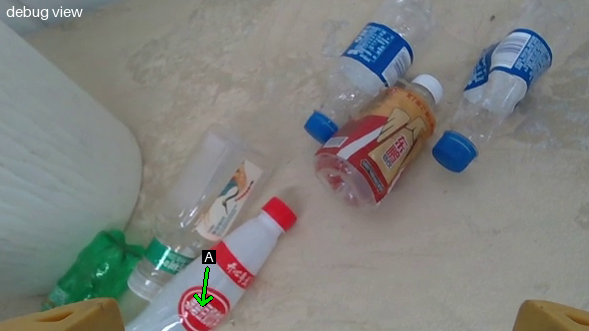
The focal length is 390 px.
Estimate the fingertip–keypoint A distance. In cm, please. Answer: 23.6 centimeters.
